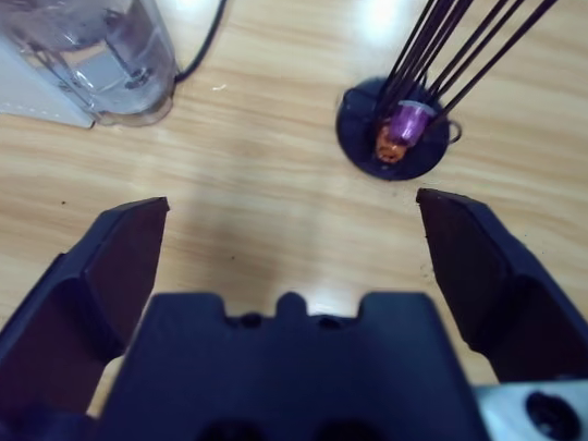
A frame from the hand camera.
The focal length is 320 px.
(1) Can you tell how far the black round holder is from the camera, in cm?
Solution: Maybe 31.4 centimetres.
